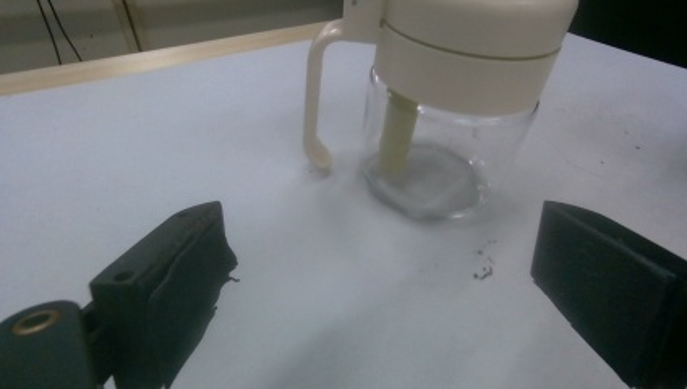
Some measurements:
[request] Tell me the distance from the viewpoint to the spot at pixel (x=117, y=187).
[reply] 7.9 in.
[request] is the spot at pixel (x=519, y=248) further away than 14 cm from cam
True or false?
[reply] True.
